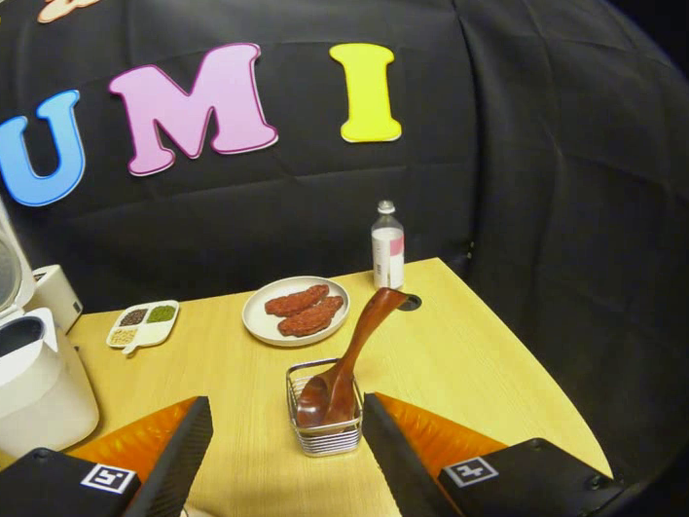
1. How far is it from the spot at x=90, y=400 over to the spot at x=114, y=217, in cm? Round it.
51 centimetres
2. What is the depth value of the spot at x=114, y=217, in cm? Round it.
59 centimetres
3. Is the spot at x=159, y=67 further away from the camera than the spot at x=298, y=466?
yes
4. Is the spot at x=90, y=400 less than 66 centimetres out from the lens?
yes
